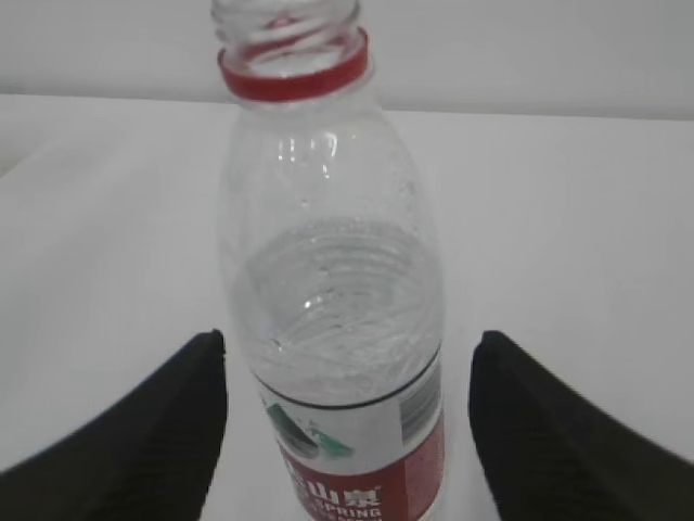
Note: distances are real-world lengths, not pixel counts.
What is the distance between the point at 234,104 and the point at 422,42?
0.211 m

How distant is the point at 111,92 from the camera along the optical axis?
63.4 centimetres

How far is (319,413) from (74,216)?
37.7 centimetres

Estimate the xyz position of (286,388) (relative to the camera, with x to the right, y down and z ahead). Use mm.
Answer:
(-17, 40, 144)

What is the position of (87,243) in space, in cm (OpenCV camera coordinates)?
(-20.3, 0.2, 41.5)

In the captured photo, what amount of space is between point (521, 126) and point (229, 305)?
1.004ft

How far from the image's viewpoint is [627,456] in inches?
2.85

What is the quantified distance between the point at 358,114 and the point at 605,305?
1.012ft

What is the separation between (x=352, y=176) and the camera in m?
0.452

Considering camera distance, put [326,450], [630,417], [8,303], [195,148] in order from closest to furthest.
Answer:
[326,450], [630,417], [8,303], [195,148]

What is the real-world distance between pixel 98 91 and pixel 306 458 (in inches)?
23.65

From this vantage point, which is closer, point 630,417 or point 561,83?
point 630,417

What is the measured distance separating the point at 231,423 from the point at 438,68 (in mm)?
374

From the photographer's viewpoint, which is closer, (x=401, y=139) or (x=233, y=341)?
(x=233, y=341)

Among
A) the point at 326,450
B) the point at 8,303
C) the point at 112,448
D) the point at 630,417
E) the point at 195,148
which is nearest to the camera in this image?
the point at 112,448

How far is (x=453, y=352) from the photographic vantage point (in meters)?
0.302

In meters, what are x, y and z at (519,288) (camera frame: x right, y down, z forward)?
(0.106, 0.029, 0.333)

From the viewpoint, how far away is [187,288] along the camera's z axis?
0.365 meters

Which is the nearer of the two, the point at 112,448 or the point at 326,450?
the point at 112,448

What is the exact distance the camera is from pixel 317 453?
0.533 feet

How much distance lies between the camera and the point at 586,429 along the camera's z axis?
79mm

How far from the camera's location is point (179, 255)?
39.3cm

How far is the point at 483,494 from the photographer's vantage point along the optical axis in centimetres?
24.0
